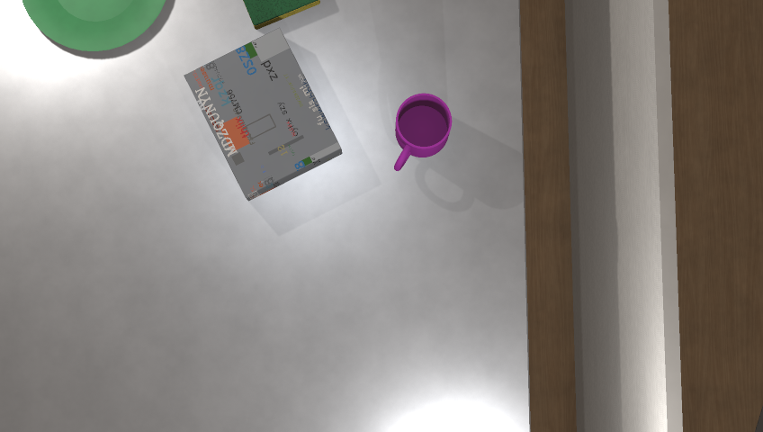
- Could you estimate how far the box seen at x=264, y=114 is from the camera?
(a) 0.54 m (b) 2.32 m (c) 1.12 m (d) 0.26 m
- (b)
- Compute the norm of the vector from the mug seen at x=421, y=127 to the spot at x=125, y=292.
(a) 0.50 m (b) 2.11 m (c) 4.34 m (d) 1.03 m
- (a)
- Find the distance between the spot at x=587, y=258 and the camera.
(a) 2.85 m (b) 6.10 m (c) 8.94 m (d) 4.17 m
- (a)
